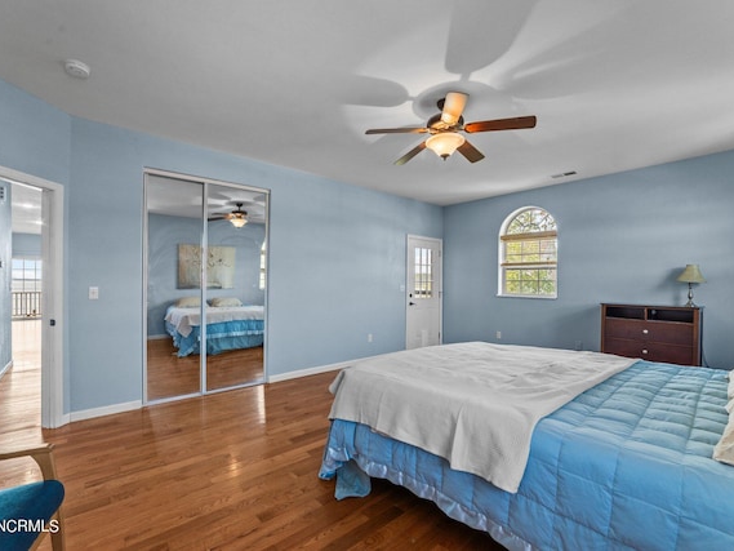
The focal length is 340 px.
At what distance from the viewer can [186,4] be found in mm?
1714

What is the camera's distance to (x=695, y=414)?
159 cm

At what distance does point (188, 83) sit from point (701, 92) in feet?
12.3

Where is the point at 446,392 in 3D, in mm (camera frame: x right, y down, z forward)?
(404, 598, 1758)

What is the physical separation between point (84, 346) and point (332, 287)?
280 cm

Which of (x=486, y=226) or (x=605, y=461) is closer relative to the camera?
(x=605, y=461)

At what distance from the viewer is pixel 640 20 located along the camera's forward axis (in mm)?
1892

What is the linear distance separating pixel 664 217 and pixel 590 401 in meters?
3.75

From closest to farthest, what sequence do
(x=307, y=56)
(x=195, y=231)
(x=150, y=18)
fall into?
(x=150, y=18)
(x=307, y=56)
(x=195, y=231)

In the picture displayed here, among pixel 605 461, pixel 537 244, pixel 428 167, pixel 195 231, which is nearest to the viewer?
pixel 605 461

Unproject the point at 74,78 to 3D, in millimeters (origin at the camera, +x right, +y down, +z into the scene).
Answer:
(-2054, -1382, 2328)

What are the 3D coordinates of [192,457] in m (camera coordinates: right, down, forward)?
(-1.24, 1.30, 2.40)

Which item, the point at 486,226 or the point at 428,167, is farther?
the point at 486,226

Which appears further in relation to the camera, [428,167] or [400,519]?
[428,167]

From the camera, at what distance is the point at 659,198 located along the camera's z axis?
14.0ft

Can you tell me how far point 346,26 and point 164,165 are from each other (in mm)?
2483

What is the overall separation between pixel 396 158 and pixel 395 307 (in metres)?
2.62

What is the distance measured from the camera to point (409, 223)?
19.7ft

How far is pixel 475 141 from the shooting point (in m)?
3.49

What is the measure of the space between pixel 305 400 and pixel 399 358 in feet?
5.18

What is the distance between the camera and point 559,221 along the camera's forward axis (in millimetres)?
5102

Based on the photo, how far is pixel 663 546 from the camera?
3.63 feet

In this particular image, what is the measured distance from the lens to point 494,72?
231cm
